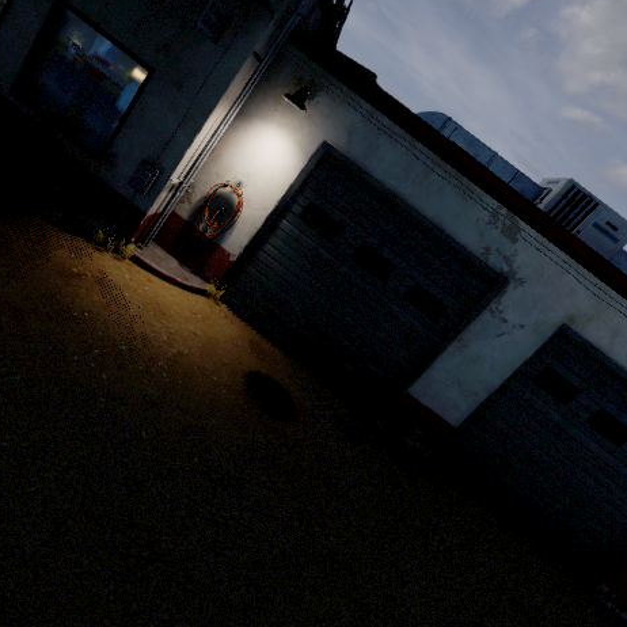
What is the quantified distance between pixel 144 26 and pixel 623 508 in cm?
1058

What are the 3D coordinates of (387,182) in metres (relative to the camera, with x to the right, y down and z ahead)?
(1.11, -2.02, 6.65)

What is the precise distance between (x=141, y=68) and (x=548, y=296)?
6.88 meters

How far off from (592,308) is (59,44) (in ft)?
28.8

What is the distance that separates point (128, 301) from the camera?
551cm

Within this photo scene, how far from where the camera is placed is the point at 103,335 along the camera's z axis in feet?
15.3

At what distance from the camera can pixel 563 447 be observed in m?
7.90

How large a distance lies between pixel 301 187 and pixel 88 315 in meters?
3.82

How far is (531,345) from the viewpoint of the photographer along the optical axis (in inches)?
286

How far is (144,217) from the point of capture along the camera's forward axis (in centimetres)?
615

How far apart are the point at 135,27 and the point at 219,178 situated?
7.84 feet

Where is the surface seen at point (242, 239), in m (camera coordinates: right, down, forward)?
(-1.21, -1.24, 7.06)

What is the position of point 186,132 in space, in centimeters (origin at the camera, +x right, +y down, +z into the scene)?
(-180, -255, 575)

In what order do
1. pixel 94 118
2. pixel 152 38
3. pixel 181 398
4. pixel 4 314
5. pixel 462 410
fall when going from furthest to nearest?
pixel 462 410
pixel 94 118
pixel 152 38
pixel 181 398
pixel 4 314

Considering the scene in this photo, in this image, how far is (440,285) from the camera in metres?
7.24

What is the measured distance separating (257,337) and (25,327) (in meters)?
3.97

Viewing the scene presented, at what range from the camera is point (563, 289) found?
6968 millimetres

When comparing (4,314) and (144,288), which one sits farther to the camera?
(144,288)

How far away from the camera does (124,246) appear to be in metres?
6.27

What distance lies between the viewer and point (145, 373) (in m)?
4.70

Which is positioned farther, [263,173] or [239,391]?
[263,173]

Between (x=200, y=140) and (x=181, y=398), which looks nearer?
(x=181, y=398)

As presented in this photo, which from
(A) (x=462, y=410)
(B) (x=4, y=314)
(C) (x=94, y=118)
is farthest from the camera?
(A) (x=462, y=410)
